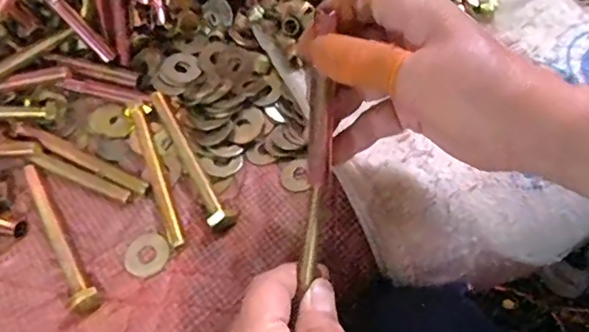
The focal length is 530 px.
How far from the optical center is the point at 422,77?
224 mm

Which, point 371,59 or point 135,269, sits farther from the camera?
point 135,269

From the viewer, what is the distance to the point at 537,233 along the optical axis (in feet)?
0.979

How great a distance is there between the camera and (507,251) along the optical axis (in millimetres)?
299

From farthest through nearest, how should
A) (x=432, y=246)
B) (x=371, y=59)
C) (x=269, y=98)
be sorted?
(x=269, y=98)
(x=432, y=246)
(x=371, y=59)

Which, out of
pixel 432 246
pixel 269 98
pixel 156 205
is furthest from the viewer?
pixel 269 98

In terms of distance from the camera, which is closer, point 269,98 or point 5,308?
point 5,308

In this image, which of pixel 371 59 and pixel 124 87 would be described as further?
pixel 124 87

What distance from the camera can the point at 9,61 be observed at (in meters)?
0.378

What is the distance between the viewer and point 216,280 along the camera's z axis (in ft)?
0.995

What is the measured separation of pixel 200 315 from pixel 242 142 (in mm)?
110

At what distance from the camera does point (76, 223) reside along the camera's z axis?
332 millimetres

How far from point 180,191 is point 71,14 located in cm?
14.1

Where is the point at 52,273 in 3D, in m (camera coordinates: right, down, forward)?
(-0.133, 0.060, 0.319)

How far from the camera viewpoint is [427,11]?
234mm

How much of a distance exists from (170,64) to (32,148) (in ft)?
0.324

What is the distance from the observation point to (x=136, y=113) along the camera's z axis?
35.6 cm

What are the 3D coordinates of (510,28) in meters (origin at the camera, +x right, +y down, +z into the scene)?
(0.155, -0.099, 0.361)

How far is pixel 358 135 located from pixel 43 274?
194 mm

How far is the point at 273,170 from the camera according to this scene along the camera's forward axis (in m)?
0.335

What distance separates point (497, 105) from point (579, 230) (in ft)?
0.463

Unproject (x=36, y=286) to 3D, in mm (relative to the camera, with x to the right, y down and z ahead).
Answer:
(-140, 66, 316)

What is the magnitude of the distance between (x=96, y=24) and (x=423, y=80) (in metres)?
0.262
